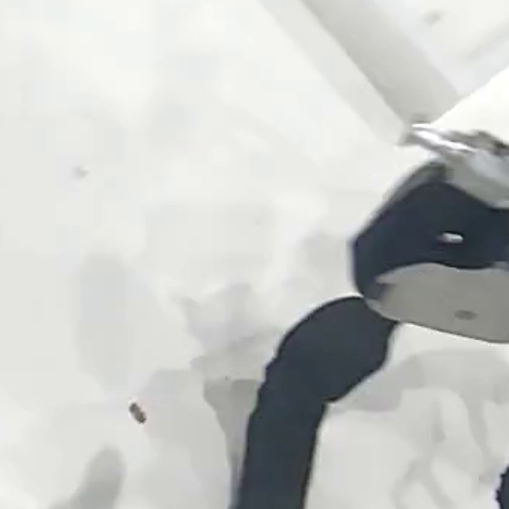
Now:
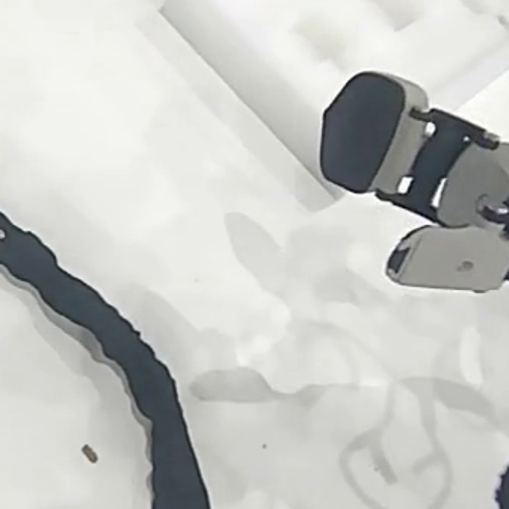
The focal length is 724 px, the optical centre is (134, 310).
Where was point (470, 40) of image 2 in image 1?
out of view
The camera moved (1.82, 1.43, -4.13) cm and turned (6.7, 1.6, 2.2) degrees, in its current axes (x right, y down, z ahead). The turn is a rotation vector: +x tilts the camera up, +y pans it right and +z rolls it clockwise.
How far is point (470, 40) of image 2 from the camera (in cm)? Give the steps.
Match in image 1: out of view, so can't triangulate
Depth ≈ 57.2 cm
